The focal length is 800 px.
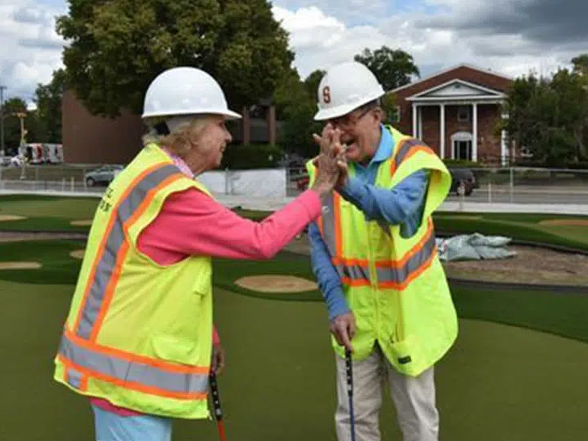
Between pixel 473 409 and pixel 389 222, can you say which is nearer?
pixel 389 222

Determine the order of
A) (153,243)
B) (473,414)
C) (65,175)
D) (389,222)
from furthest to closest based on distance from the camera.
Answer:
(65,175) → (473,414) → (389,222) → (153,243)

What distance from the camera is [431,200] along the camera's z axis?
330cm

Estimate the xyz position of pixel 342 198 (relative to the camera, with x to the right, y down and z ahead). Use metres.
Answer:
(0.20, -0.09, 3.35)

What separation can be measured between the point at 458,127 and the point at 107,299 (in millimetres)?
55345

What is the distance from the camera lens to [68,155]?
56.7 meters

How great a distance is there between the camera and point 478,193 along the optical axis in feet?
107

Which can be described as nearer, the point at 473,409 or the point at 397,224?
the point at 397,224

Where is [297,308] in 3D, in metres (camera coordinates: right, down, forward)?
(0.04, 0.93, 8.39)

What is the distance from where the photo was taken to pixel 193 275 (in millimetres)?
2541

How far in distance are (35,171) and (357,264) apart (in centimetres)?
4177

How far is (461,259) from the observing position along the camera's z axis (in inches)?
509

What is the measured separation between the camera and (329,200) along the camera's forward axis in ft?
11.2

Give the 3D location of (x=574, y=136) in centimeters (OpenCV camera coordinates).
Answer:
(1478, -440, 4184)

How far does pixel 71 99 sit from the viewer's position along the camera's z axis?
55.5 meters

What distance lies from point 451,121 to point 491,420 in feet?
174

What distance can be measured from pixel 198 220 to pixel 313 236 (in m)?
1.24

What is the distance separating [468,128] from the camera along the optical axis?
5568 cm

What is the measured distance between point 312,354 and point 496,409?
1.79m

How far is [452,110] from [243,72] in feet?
81.7

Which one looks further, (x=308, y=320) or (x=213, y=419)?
(x=308, y=320)

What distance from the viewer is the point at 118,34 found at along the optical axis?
1349 inches

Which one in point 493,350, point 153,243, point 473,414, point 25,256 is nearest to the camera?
point 153,243
